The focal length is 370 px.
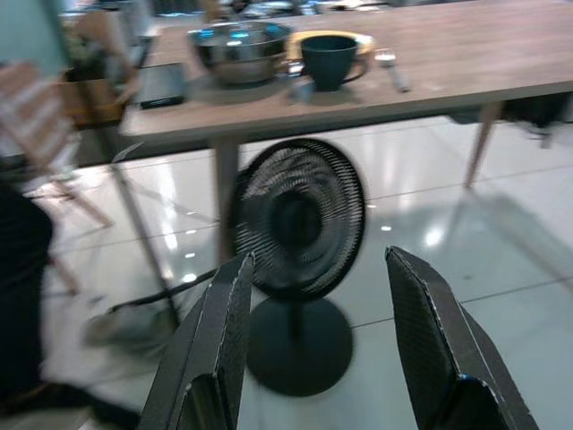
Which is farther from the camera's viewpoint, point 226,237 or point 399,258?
point 226,237

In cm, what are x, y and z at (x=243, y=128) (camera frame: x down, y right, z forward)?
(-11.7, -6.4, 50.7)

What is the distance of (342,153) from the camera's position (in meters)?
0.693

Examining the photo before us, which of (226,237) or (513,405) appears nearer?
(513,405)

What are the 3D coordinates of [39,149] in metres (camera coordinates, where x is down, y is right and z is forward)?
(-0.174, -0.681, 0.997)

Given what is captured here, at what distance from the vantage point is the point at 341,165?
27.30 inches

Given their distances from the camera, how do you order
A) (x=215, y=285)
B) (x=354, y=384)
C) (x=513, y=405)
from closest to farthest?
(x=513, y=405), (x=215, y=285), (x=354, y=384)

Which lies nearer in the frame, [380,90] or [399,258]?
[399,258]

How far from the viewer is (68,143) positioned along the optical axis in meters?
1.153

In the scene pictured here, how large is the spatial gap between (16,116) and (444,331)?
1.154m

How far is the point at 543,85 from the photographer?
554 millimetres

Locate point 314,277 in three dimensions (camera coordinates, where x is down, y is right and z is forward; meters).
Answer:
(0.123, 0.048, 0.702)

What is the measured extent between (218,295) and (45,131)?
1203 mm

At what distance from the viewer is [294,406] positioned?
2.734 ft

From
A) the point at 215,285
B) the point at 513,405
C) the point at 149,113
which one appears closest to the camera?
the point at 513,405

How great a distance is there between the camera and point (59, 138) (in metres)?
1.101

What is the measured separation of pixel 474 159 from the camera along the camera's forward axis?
55.63 inches

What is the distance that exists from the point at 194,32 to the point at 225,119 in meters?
0.222

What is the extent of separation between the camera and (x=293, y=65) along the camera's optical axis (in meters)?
0.626

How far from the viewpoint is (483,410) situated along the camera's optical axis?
64 millimetres

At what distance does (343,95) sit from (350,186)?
0.203m

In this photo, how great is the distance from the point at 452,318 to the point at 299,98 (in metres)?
0.510
